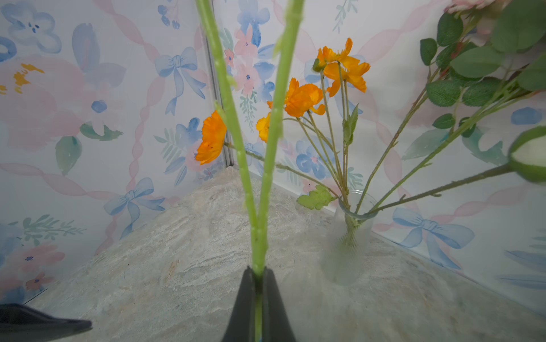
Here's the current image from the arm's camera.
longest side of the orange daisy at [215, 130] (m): 0.052
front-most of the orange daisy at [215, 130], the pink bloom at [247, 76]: orange daisy
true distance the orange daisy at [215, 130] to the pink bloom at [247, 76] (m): 0.489
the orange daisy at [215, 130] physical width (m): 0.022
